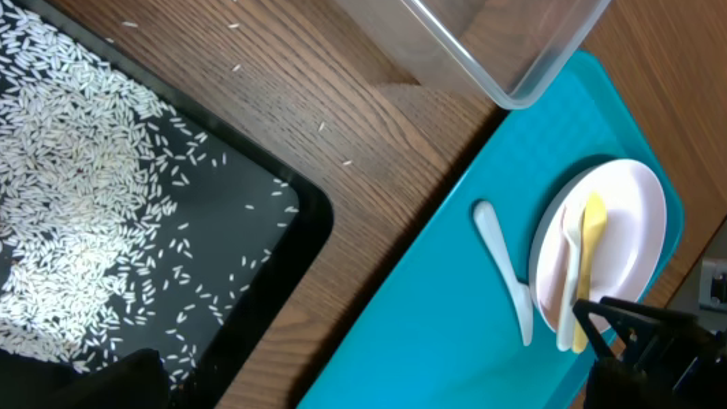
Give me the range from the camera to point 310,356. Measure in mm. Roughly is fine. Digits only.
342
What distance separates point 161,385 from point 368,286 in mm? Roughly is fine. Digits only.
260
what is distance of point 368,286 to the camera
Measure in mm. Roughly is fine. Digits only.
349
